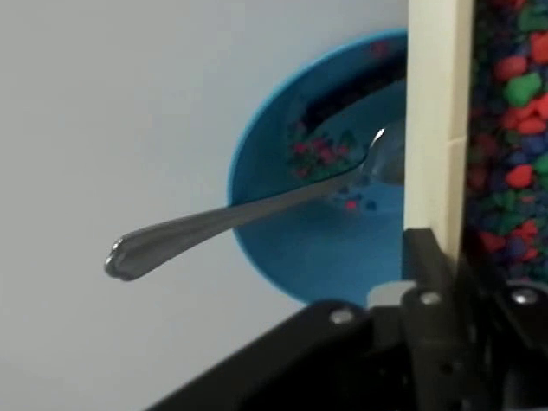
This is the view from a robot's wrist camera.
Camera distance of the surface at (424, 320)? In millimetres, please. Estimated at 117 mm.
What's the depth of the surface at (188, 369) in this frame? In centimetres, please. Around 49.3 cm.
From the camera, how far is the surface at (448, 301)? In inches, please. Close to 4.9 in.
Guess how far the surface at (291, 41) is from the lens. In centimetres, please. Roughly 32.3 cm.
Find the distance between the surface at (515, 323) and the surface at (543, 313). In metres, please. 0.007 m
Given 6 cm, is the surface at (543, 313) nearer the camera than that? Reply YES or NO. NO
